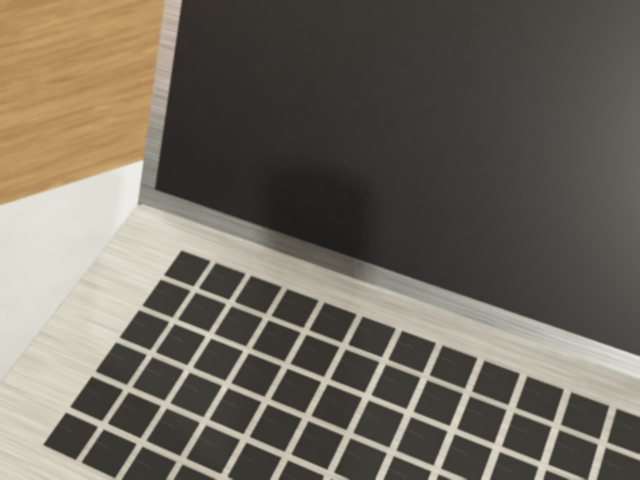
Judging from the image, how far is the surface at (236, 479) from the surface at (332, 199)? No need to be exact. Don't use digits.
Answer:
five inches
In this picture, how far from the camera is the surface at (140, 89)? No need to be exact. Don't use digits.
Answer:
sixty-one inches
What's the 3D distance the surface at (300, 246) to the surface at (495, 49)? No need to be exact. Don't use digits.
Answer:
five inches
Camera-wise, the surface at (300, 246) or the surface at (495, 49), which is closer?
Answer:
the surface at (495, 49)
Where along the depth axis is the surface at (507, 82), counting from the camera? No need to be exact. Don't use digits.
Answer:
fourteen inches
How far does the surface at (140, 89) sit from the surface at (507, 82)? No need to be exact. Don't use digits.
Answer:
fifty inches
